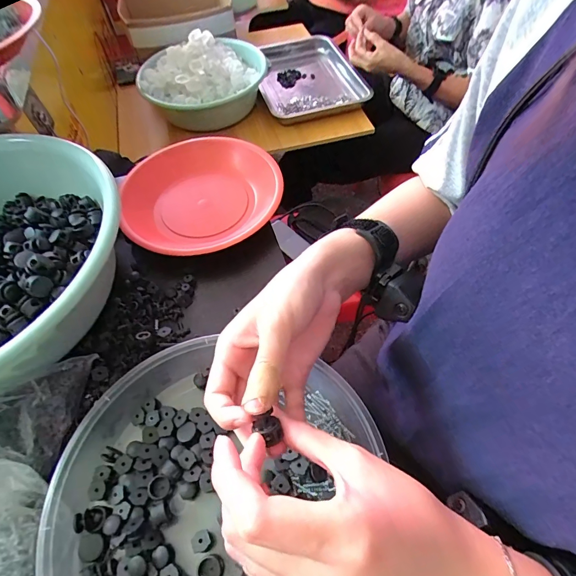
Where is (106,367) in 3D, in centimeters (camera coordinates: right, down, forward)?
(-16.7, 7.3, 33.6)

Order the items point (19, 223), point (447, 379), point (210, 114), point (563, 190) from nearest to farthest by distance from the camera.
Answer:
point (563, 190), point (447, 379), point (19, 223), point (210, 114)

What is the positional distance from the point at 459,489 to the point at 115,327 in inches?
12.81

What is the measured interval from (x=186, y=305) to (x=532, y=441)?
0.303 m

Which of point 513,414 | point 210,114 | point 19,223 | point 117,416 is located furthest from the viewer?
point 210,114

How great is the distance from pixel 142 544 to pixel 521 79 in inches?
15.12

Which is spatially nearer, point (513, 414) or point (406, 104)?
point (513, 414)

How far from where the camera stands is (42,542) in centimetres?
24.0

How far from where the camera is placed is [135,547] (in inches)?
9.99

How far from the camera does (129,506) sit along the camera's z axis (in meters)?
0.269

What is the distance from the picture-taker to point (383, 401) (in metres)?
0.377

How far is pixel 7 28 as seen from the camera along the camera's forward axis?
39.1cm

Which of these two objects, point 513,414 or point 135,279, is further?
point 135,279

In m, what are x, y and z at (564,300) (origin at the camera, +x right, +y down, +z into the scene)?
(0.125, 0.006, 0.164)

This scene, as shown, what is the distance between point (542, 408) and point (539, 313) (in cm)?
4.6

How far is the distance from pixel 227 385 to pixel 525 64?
26.4cm

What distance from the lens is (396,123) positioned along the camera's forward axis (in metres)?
1.147

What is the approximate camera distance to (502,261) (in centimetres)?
18.7

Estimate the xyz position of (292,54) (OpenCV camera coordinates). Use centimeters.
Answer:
(1.3, -72.9, 113.4)

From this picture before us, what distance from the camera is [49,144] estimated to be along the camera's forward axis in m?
0.385

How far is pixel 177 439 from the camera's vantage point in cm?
29.4

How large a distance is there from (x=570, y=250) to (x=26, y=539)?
0.367m

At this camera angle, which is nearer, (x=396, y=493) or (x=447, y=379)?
(x=396, y=493)
